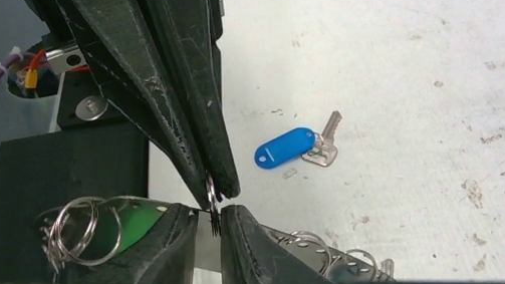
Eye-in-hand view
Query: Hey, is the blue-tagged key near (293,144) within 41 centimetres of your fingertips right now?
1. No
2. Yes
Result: 2. Yes
